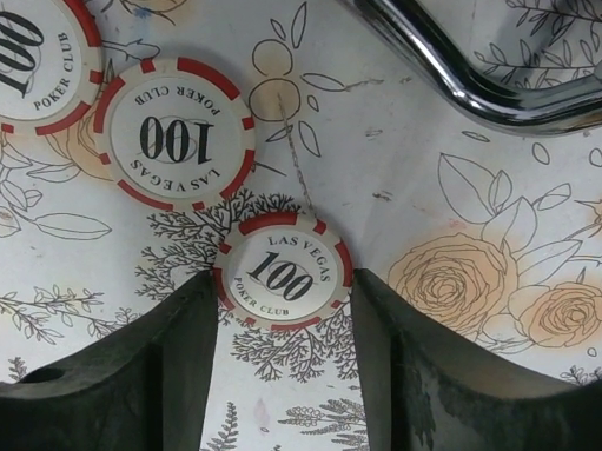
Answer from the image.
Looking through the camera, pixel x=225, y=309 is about 0.157 meters away.
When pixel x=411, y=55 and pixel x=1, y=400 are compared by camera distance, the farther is pixel x=411, y=55.
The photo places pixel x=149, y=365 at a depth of 0.080 meters.
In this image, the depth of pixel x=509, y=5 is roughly 0.117 meters.
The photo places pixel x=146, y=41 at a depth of 0.117 meters.
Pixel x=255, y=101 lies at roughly 0.125 meters from the camera.
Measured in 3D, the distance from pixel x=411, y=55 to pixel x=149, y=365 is 0.084 meters.
